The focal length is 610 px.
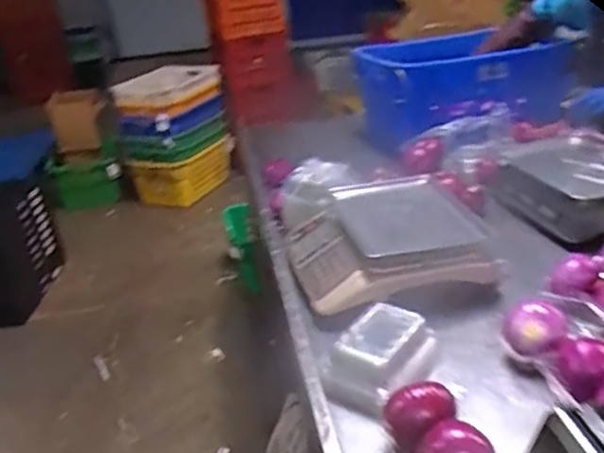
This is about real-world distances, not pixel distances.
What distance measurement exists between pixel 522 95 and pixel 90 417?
166.1 centimetres

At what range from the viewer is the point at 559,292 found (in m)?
1.00

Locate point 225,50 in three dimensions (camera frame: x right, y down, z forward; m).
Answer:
(-0.348, -0.796, 2.748)

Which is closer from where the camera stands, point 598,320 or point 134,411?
point 598,320

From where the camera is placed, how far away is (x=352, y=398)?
84.4cm

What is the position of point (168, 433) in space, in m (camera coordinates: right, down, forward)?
(-0.430, 0.666, 1.951)

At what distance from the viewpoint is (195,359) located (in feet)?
7.33

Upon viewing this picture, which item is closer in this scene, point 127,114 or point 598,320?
point 598,320

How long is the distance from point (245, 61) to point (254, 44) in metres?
0.12

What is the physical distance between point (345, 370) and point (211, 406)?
1250 mm

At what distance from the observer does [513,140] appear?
5.427 feet

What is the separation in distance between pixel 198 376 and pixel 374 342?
1385 millimetres

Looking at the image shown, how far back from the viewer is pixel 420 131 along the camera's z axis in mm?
1582

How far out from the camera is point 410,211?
114.2cm

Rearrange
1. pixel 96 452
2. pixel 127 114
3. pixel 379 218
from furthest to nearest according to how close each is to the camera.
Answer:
pixel 127 114, pixel 96 452, pixel 379 218

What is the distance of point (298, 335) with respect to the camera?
38.61 inches

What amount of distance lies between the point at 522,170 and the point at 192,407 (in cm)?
133.2

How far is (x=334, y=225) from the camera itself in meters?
1.20

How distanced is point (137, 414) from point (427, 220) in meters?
1.36

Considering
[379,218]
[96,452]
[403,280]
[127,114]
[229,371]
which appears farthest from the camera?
[127,114]

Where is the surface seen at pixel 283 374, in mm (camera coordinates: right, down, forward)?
(-61, 504, 2061)

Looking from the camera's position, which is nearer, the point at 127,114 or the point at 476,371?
the point at 476,371

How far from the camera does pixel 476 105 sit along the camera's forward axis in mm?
1598
